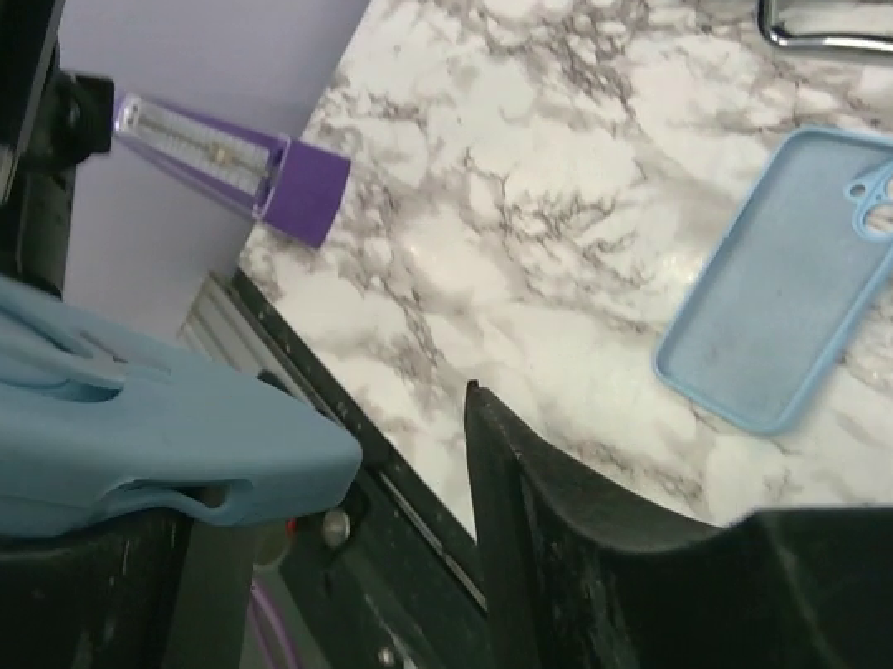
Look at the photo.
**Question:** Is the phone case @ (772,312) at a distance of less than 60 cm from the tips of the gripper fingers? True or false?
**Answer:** true

